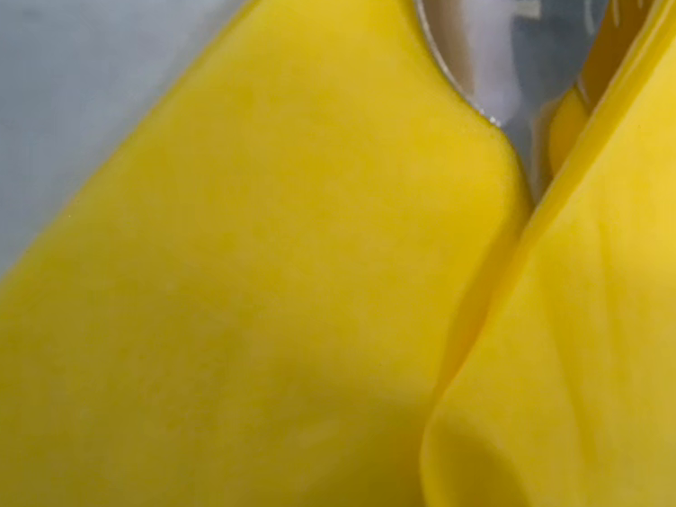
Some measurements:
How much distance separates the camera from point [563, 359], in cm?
9cm
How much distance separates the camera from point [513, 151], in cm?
9cm
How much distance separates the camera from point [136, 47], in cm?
8cm
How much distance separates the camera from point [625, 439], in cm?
9cm
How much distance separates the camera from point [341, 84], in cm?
8cm
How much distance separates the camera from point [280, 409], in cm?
9cm
